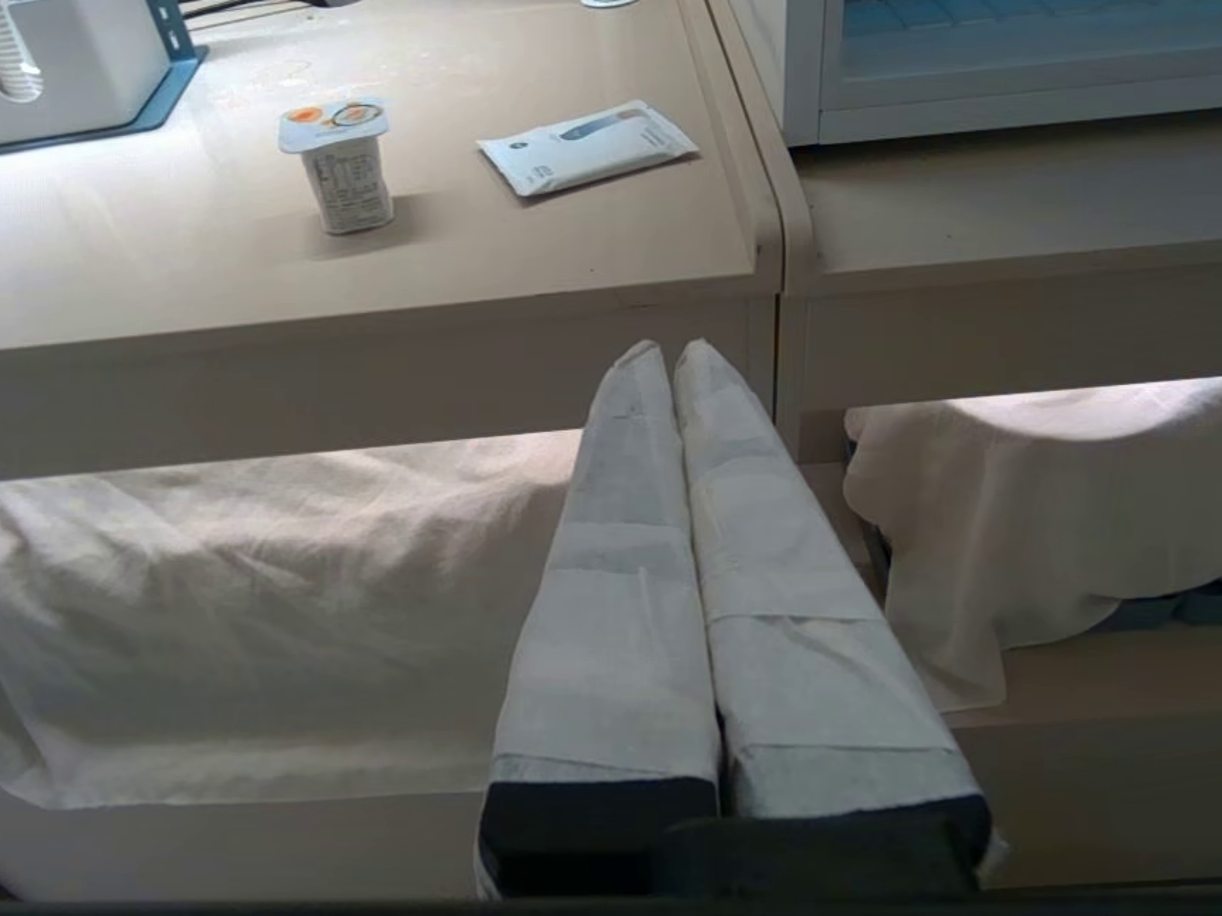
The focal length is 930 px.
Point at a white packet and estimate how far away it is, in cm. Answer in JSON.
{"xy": [619, 140], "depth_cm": 61.2}
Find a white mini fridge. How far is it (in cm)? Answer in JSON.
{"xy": [1034, 13], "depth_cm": 57.2}
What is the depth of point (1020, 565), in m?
0.791
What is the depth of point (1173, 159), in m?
0.533
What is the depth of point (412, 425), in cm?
55.0
